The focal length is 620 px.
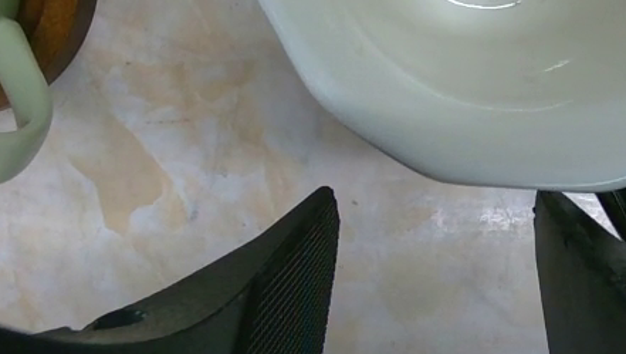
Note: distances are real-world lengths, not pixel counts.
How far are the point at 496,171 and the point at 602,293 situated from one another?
0.080 ft

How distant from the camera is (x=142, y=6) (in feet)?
0.69

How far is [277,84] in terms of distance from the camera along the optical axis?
20.9 cm

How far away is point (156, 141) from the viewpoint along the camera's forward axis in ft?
0.73

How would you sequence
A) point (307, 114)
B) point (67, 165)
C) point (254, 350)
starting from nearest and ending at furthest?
point (254, 350), point (307, 114), point (67, 165)

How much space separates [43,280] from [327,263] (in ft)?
0.50

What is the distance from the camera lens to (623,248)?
9.9 centimetres

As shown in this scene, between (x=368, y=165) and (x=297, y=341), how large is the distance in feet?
0.36

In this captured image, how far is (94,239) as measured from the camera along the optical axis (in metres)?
0.24

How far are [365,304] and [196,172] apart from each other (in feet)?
0.25

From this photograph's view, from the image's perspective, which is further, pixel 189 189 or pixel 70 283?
pixel 70 283

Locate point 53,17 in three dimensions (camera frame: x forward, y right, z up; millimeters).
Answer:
(205, -79, 50)

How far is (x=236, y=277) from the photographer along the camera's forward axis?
0.10 m

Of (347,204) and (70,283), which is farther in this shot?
(70,283)

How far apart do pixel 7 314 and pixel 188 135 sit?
0.10 m

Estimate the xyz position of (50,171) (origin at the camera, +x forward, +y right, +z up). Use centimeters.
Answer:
(23.6, -8.9, 0.3)

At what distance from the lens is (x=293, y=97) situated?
209 mm

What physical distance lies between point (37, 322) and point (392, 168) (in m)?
0.15

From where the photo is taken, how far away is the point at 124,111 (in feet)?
0.73

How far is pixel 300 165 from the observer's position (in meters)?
0.22

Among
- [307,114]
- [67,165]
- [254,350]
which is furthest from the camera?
[67,165]

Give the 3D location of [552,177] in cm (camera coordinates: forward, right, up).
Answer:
(8.2, 3.3, 0.0)

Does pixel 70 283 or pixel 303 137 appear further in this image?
pixel 70 283
